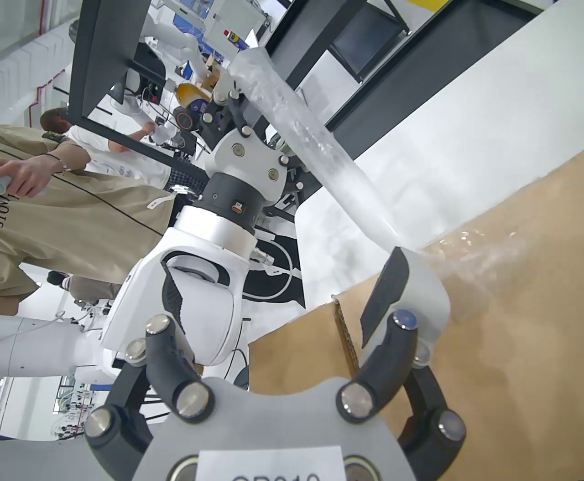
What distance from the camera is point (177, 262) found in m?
0.18

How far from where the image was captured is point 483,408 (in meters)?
0.10

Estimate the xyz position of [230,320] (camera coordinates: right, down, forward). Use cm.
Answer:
(-4.9, 6.8, 18.6)

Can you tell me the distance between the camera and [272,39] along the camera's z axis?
1.941 feet

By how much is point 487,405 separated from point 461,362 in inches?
0.79

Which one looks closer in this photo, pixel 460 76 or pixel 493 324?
pixel 493 324

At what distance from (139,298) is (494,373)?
211mm

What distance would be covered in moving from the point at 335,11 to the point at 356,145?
391mm

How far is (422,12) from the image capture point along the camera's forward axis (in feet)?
3.37

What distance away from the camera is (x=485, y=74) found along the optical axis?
0.894ft

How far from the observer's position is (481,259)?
0.372 feet

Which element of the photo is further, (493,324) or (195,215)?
(195,215)

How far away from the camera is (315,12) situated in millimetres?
443

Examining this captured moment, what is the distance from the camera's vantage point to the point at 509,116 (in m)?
0.24

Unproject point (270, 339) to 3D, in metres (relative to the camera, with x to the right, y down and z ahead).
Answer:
(-0.017, 0.094, 0.211)

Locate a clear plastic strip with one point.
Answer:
[315,155]

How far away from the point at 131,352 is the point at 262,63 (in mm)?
211

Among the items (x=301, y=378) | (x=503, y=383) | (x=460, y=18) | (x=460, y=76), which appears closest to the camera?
(x=503, y=383)
